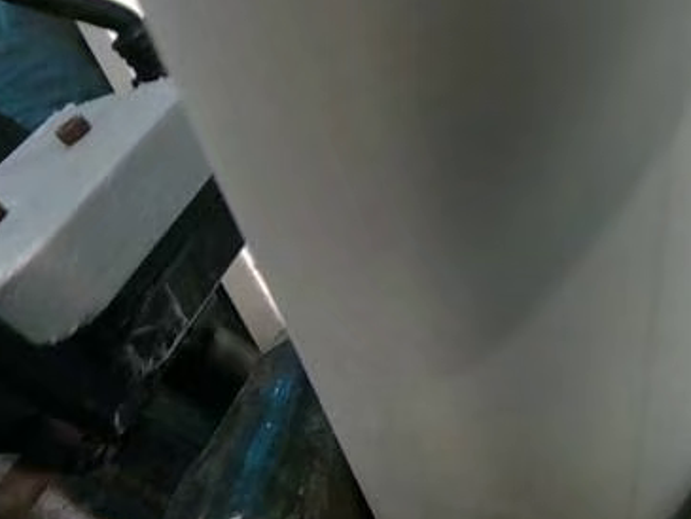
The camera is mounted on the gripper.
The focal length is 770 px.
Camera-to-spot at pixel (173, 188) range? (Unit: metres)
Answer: 0.112 m
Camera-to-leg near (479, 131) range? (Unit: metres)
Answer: 0.047 m
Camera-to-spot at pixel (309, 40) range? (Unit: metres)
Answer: 0.045 m
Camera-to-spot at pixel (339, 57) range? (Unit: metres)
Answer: 0.045 m
